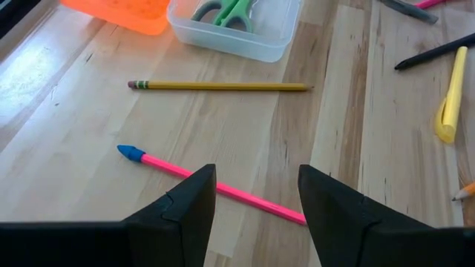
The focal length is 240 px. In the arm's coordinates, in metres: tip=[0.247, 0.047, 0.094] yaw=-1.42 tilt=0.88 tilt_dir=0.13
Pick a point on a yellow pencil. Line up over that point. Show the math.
Yellow pencil: pixel (136, 84)
Going straight down, the gripper lands at: (250, 220)
Gap right in the picture ≈ -0.114 m
Gap up in the picture ≈ 0.131 m
Picture right, in the arm's axes = (cos(yaw), sin(yaw)) = (cos(-1.42), sin(-1.42)) = (0.150, -0.989)
Picture up, in the arm's axes = (-sin(yaw), cos(yaw)) = (0.989, 0.150)
Move = gap right * picture right + gap up * picture up = -0.114 * (0.150, -0.989) + 0.131 * (0.989, 0.150) = (0.112, 0.132) m
New position = tip + move = (0.247, 0.047) + (0.112, 0.132) = (0.359, 0.179) m
Distance to move = sqrt(0.112^2 + 0.132^2) = 0.173 m
Lined up already (within 0.02 m)? 0.173 >= 0.02, so no
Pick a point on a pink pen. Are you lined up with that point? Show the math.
Pink pen: pixel (136, 155)
Going straight down, the gripper lands at: (250, 220)
Gap right in the picture ≈ -0.097 m
Gap up in the picture ≈ 0.051 m
Picture right, in the arm's axes = (cos(yaw), sin(yaw)) = (cos(-1.42), sin(-1.42)) = (0.150, -0.989)
Picture up, in the arm's axes = (-sin(yaw), cos(yaw)) = (0.989, 0.150)
Move = gap right * picture right + gap up * picture up = -0.097 * (0.150, -0.989) + 0.051 * (0.989, 0.150) = (0.036, 0.104) m
New position = tip + move = (0.247, 0.047) + (0.036, 0.104) = (0.283, 0.151) m
Distance to move = sqrt(0.036^2 + 0.104^2) = 0.110 m
Lined up (within 0.02 m)? 0.110 >= 0.02, so no
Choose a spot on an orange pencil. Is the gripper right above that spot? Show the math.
Orange pencil: pixel (461, 195)
Going straight down, the gripper lands at: (250, 220)
Gap right in the picture ≈ 0.182 m
Gap up in the picture ≈ 0.020 m
Picture right, in the arm's axes = (cos(yaw), sin(yaw)) = (cos(-1.42), sin(-1.42)) = (0.150, -0.989)
Picture up, in the arm's axes = (-sin(yaw), cos(yaw)) = (0.989, 0.150)
Move = gap right * picture right + gap up * picture up = 0.182 * (0.150, -0.989) + 0.020 * (0.989, 0.150) = (0.047, -0.177) m
New position = tip + move = (0.247, 0.047) + (0.047, -0.177) = (0.294, -0.130) m
Distance to move = sqrt(0.047^2 + (-0.177)^2) = 0.183 m
Lined up (within 0.02 m)? 0.183 >= 0.02, so no
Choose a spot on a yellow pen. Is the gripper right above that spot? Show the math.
Yellow pen: pixel (449, 110)
Going straight down, the gripper lands at: (250, 220)
Gap right in the picture ≈ 0.201 m
Gap up in the picture ≈ 0.102 m
Picture right, in the arm's axes = (cos(yaw), sin(yaw)) = (cos(-1.42), sin(-1.42)) = (0.150, -0.989)
Picture up, in the arm's axes = (-sin(yaw), cos(yaw)) = (0.989, 0.150)
Move = gap right * picture right + gap up * picture up = 0.201 * (0.150, -0.989) + 0.102 * (0.989, 0.150) = (0.131, -0.183) m
New position = tip + move = (0.247, 0.047) + (0.131, -0.183) = (0.378, -0.136) m
Distance to move = sqrt(0.131^2 + (-0.183)^2) = 0.225 m
Lined up (within 0.02 m)? 0.225 >= 0.02, so no
